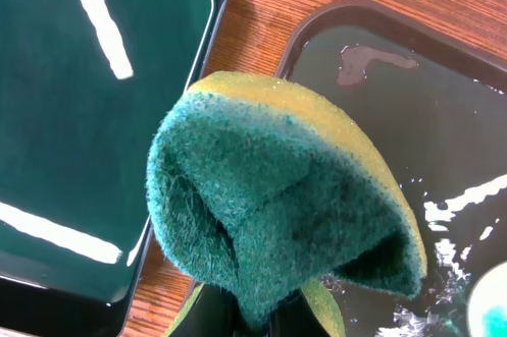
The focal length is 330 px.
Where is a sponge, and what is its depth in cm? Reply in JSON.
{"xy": [279, 209], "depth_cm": 7.2}
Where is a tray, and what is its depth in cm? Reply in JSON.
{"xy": [469, 124], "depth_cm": 24.7}
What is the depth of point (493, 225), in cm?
26.6
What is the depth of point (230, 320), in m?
0.07
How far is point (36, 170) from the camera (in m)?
0.24
